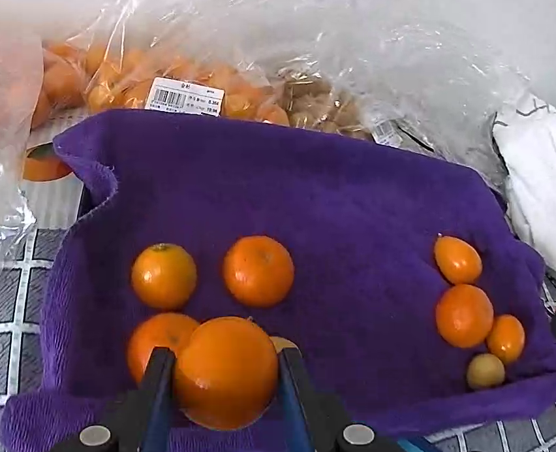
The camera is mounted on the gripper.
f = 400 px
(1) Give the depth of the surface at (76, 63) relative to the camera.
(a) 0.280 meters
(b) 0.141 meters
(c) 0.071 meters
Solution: a
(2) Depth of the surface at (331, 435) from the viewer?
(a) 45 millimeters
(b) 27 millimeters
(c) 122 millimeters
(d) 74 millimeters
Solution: d
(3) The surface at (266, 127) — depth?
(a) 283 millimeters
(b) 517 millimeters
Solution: a
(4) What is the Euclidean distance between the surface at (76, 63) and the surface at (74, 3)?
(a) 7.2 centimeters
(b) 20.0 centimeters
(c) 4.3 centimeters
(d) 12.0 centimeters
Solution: a
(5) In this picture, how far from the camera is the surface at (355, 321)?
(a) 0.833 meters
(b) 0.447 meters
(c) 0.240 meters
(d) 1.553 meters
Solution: c
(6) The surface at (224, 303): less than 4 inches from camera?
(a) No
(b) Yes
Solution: a
